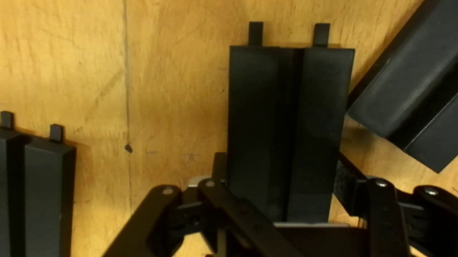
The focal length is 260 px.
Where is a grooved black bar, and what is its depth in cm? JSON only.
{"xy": [328, 63], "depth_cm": 12.5}
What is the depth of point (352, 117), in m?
0.144
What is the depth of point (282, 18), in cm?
14.3
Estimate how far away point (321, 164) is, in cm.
14.4
